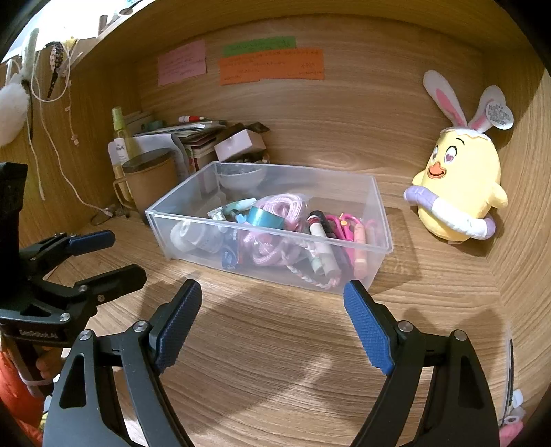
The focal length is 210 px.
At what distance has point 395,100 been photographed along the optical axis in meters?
0.272

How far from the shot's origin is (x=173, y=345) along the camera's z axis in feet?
0.234

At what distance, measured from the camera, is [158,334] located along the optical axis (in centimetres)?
6.6

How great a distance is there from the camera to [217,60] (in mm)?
320

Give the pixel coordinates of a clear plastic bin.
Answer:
(381, 206)

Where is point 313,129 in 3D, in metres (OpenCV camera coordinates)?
(0.078, -0.182, 0.358)

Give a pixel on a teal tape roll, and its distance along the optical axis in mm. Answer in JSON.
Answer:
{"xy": [265, 217], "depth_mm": 217}

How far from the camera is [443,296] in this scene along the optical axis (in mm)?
180

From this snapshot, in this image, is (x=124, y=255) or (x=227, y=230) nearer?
(x=227, y=230)

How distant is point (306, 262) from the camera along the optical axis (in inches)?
7.47

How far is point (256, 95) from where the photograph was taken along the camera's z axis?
0.350 meters

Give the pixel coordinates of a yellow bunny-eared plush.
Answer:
(458, 193)

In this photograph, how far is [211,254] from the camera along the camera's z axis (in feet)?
0.752

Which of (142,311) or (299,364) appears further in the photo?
(142,311)

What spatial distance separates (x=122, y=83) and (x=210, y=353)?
1.970ft

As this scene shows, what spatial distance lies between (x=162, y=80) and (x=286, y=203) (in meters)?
0.438

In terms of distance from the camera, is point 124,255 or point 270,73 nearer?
point 124,255

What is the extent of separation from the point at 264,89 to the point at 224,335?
39.7 centimetres

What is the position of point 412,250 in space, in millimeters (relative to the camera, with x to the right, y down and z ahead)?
(196, 31, 249)

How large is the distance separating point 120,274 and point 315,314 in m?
0.171
